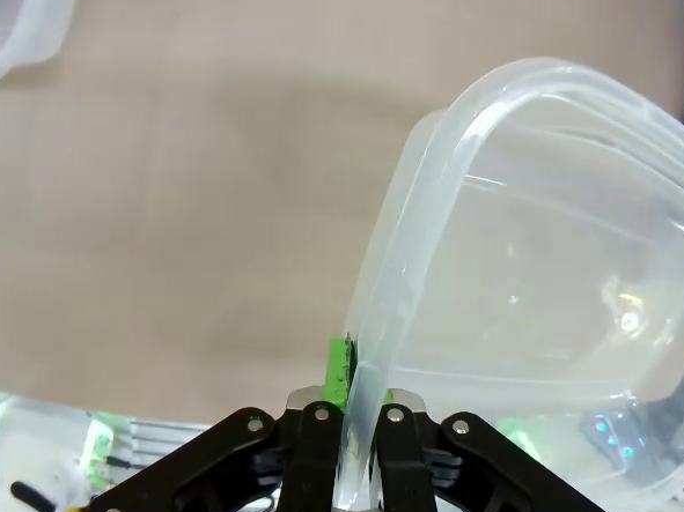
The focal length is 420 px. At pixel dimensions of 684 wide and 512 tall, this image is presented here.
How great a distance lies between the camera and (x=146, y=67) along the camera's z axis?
0.250 metres

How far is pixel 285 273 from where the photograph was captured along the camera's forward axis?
32.7cm

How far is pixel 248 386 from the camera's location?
0.355 m

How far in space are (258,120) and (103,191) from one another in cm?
12.6

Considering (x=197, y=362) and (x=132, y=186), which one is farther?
(x=197, y=362)

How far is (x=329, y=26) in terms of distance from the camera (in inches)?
10.66

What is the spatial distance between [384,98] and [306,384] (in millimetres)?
253

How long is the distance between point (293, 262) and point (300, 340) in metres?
0.071

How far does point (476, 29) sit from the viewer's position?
29.4cm

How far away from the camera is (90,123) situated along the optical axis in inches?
9.93

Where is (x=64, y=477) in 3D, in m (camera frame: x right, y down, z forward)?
(-0.324, 0.259, 0.362)

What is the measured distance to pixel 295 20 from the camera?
26.4cm

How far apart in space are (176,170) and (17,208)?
13.7 cm

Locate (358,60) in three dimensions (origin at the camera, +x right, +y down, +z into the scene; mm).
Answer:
(12, -143, 284)

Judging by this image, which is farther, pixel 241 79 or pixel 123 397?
pixel 123 397

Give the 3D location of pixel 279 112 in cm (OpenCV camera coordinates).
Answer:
(-4.4, -10.2, 28.4)

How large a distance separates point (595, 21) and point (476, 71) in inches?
6.43

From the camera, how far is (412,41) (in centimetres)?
28.7

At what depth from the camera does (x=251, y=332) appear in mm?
337

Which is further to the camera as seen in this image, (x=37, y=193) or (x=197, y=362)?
(x=197, y=362)

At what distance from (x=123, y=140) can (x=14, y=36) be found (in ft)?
0.433
